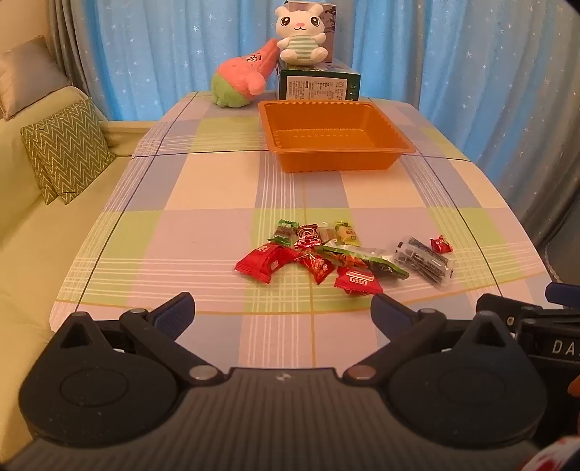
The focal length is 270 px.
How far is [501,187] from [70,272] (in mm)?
1529

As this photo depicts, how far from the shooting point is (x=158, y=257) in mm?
338

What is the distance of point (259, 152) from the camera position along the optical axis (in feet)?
1.719

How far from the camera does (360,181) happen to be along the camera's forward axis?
470 mm

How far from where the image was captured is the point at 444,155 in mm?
565

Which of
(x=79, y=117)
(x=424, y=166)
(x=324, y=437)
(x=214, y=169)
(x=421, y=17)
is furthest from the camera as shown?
(x=79, y=117)

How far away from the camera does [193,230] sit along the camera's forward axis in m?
0.375

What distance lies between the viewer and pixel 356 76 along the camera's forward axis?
584mm

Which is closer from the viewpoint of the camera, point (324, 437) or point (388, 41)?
point (324, 437)

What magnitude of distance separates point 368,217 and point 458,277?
16.9 centimetres

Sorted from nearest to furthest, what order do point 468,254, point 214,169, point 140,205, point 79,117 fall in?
1. point 468,254
2. point 140,205
3. point 214,169
4. point 79,117

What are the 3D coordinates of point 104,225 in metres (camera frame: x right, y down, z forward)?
(-0.291, -0.006, 0.371)

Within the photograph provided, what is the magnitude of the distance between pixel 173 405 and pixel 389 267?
299 millimetres

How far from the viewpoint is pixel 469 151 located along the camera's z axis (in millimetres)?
921

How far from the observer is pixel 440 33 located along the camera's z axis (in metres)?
0.641

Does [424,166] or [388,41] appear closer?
[424,166]

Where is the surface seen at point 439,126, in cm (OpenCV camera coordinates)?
(63.6, -41.8, 91.5)

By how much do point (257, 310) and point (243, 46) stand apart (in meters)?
1.001

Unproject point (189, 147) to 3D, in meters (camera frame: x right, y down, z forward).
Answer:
(-0.201, -0.176, 0.536)

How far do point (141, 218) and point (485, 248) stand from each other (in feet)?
1.857

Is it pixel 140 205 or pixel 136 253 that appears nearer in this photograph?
pixel 136 253

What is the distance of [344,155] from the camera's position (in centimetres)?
44.8

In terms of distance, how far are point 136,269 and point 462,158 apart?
73.1 centimetres
